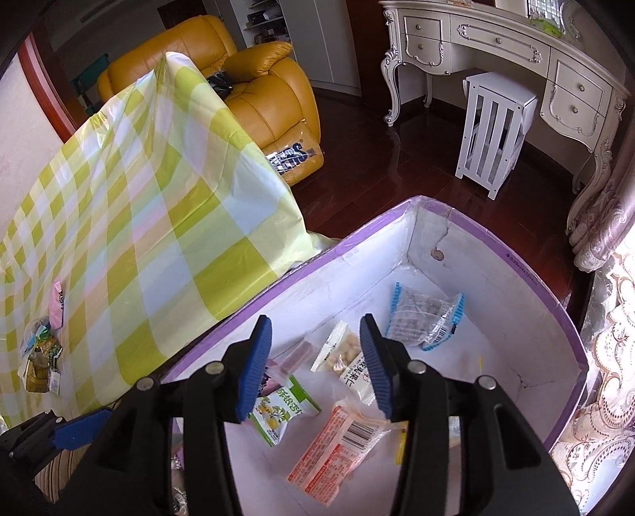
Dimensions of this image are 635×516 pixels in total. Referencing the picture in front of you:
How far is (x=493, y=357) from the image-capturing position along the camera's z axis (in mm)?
214

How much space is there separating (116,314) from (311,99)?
3.469 ft

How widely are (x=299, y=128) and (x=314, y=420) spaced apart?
993mm

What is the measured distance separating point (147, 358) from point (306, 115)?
40.98 inches

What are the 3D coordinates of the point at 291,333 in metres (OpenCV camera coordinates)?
(-0.027, 0.076, 0.253)

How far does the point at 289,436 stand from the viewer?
8.56 inches

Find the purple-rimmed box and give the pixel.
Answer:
(532, 294)

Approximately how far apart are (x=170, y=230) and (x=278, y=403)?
0.209 metres

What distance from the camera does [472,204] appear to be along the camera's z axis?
88.1 cm

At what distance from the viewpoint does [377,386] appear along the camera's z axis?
8.0 centimetres

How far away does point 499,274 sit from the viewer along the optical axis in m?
0.179

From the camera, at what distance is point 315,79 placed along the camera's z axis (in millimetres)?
1751

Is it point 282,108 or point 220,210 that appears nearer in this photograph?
point 220,210

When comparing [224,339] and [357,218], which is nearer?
[224,339]

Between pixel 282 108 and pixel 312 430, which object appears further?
pixel 282 108

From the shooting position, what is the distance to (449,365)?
0.740 feet

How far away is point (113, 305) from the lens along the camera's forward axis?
187 millimetres

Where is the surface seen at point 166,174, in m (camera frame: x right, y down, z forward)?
(-0.202, -0.118, 0.270)
